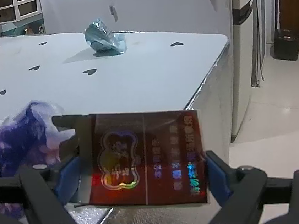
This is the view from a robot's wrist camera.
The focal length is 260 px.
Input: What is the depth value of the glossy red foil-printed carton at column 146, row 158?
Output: 11.9 centimeters from the camera.
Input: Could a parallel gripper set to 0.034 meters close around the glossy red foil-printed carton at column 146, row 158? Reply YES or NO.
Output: NO
